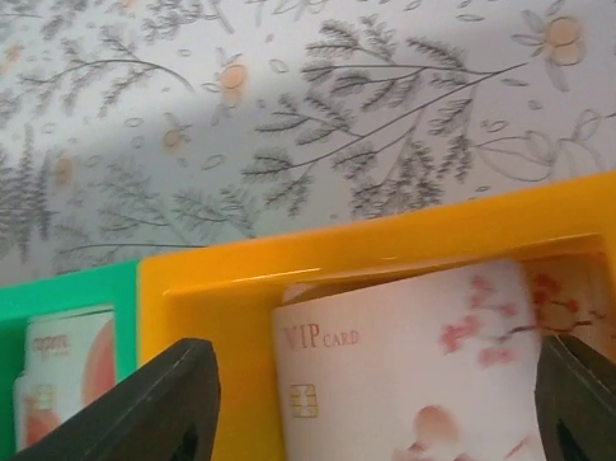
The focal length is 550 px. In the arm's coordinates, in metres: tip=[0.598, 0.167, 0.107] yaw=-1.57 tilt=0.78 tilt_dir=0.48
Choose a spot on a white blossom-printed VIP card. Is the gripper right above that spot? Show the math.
White blossom-printed VIP card: pixel (408, 352)
Spot straight below the gripper: (432, 354)
Error right in the image ≈ -0.006 m
Error up in the image ≈ 0.000 m
Image right, in the arm's axes = (cos(yaw), sin(yaw)) = (cos(-1.57), sin(-1.57)) = (0.001, -1.000)
Image up, in the arm's axes = (-sin(yaw), cos(yaw)) = (1.000, 0.001)
Move = error right * image right + error up * image up = -0.006 * (0.001, -1.000) + 0.000 * (1.000, 0.001) = (0.000, 0.006) m
Target = tip + move = (0.598, 0.167) + (0.000, 0.006) = (0.598, 0.173) m
Length of the move = sqrt(0.000^2 + 0.006^2) = 0.006 m
Lined up (within 0.02 m)? 0.006 < 0.02, so yes
